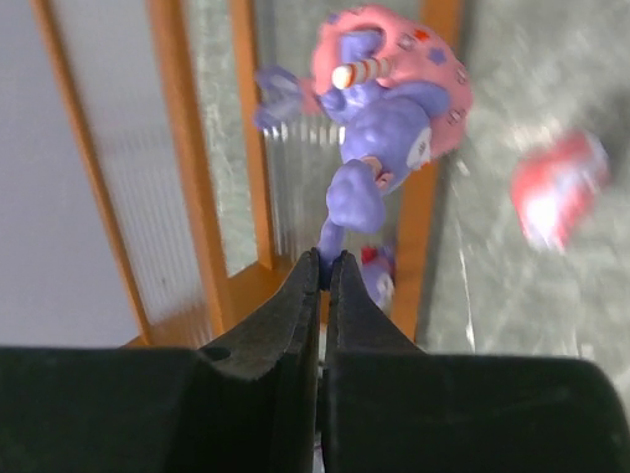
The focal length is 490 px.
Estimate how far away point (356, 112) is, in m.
0.165
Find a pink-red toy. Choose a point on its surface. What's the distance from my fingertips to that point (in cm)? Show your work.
Where the fingertips would meet: at (327, 264), depth ≈ 14.9 cm
Pink-red toy: at (557, 180), depth ≈ 21.8 cm
Forward = object depth − fingertip depth = 21.8 − 14.9 = 6.9 cm
Right of the fingertips ≈ 10.1 cm
Down from the fingertips ≈ -2.9 cm
Straight-line distance = √(forward² + right² + down²) = √(6.9² + 10.1² + (-2.9)²) = 12.6 cm
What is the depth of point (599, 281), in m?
0.285
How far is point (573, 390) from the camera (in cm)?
3.2
